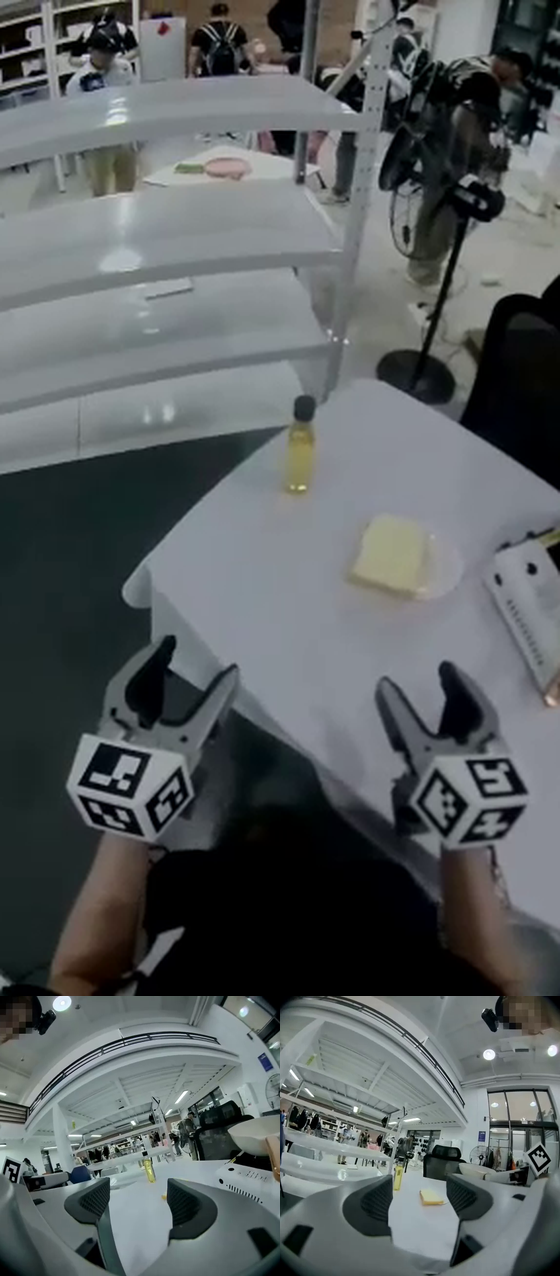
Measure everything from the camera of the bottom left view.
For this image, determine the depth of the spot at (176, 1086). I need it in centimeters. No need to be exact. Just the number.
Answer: 273
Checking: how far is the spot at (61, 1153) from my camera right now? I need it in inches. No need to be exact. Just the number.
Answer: 51
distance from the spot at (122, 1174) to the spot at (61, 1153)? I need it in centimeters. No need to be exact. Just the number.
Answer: 141
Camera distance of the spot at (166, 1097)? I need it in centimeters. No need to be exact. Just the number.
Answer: 379
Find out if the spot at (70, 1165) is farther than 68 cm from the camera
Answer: yes
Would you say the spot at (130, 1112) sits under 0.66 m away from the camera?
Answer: no
